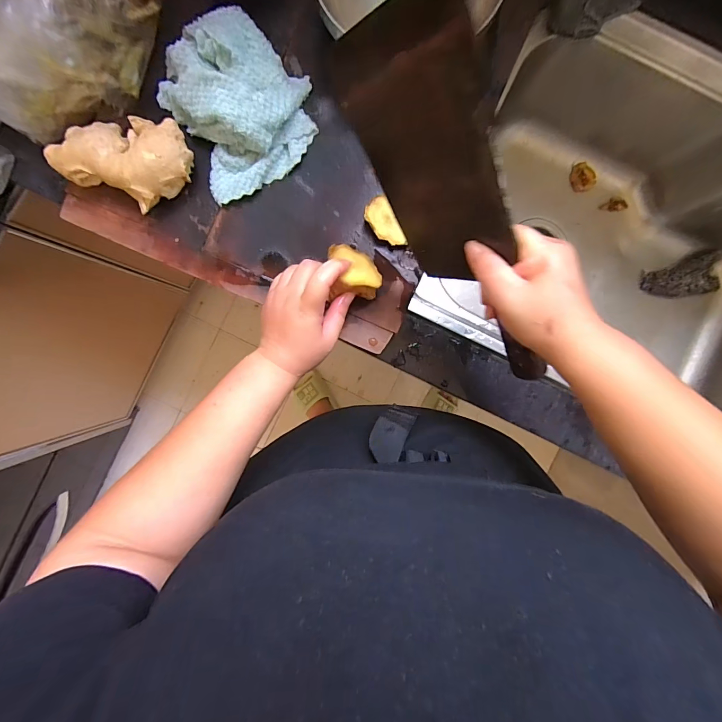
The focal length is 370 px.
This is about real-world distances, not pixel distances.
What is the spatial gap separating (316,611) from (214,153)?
1.379 feet

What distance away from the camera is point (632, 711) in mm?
133

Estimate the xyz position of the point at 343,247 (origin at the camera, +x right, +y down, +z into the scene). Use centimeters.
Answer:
(-1.6, -11.1, 35.6)

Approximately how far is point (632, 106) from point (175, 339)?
1.203m

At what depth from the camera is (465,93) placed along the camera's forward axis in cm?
20.6

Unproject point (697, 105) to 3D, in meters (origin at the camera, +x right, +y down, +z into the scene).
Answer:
(0.439, -0.333, 0.475)

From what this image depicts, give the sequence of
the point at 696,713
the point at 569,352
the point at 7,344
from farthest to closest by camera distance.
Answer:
the point at 7,344
the point at 569,352
the point at 696,713

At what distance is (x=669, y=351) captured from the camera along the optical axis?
64.2 centimetres

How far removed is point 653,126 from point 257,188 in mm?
569

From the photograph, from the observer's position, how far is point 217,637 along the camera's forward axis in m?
0.156

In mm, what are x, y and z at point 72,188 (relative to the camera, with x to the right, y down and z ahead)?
(-304, -183, 382)

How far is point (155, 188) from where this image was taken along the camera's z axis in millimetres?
365

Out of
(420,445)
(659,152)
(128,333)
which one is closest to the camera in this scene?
(420,445)

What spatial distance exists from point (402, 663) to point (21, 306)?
3.077 feet

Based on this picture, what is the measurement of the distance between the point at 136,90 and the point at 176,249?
0.537 feet

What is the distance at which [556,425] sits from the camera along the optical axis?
44.9 cm

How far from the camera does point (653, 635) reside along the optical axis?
0.505 feet

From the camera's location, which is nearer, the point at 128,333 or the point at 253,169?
the point at 253,169

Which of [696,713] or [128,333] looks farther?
[128,333]

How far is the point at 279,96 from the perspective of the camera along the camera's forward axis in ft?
1.193

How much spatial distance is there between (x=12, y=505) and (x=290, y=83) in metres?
1.001

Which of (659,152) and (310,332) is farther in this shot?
(659,152)

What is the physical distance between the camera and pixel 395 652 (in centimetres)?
14.9
